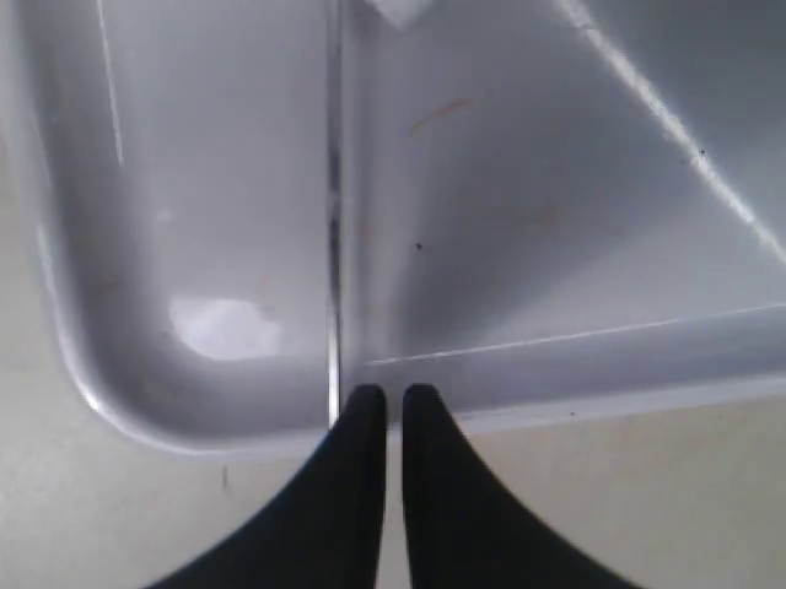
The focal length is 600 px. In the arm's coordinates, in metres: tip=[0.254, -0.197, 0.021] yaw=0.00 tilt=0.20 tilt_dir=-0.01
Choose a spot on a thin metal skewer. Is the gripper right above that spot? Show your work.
Thin metal skewer: pixel (337, 349)
Going straight down, the gripper lands at: (380, 376)
Gap right in the picture ≈ -0.010 m
Gap up in the picture ≈ 0.008 m
Picture right, in the arm's axes = (cos(yaw), sin(yaw)) = (cos(0.00), sin(0.00)) = (1.000, 0.000)
Picture up, in the arm's axes = (-sin(yaw), cos(yaw)) = (0.000, 1.000)
Move = gap right × picture right + gap up × picture up = -0.010 × (1.000, 0.000) + 0.008 × (0.000, 1.000) = (-0.010, 0.008) m
Target = tip + move = (0.254, -0.197) + (-0.010, 0.008) = (0.244, -0.189) m
Distance to move = √((-0.010)² + 0.008²) = 0.013 m
Lined up (within 0.02 m)? 0.013 < 0.02, so yes
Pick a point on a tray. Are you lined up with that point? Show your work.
Tray: pixel (563, 252)
Going straight down, the gripper lands at: (380, 376)
Gap right in the picture ≈ 0.042 m
Gap up in the picture ≈ 0.027 m
Picture right, in the arm's axes = (cos(yaw), sin(yaw)) = (cos(0.00), sin(0.00)) = (1.000, 0.000)
Picture up, in the arm's axes = (-sin(yaw), cos(yaw)) = (0.000, 1.000)
Move = gap right × picture right + gap up × picture up = 0.042 × (1.000, 0.000) + 0.027 × (0.000, 1.000) = (0.042, 0.027) m
Target = tip + move = (0.254, -0.197) + (0.042, 0.027) = (0.296, -0.170) m
Distance to move = √(0.042² + 0.027²) = 0.050 m
Lined up (within 0.02 m)? 0.050 ≥ 0.02, so no
